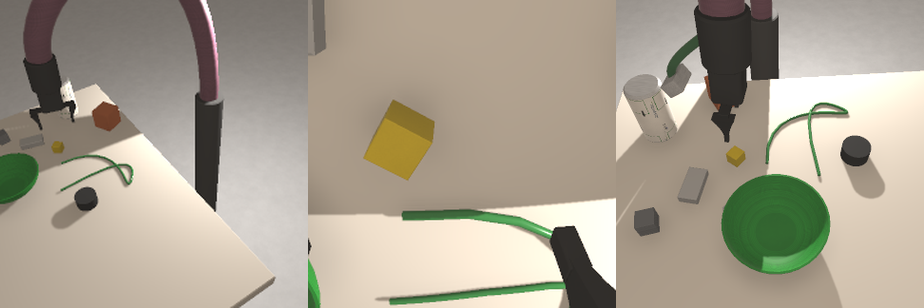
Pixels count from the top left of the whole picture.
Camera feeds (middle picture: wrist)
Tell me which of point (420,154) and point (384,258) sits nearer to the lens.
point (420,154)

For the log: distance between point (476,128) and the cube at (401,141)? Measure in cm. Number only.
4.4

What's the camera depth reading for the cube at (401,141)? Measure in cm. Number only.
14.4

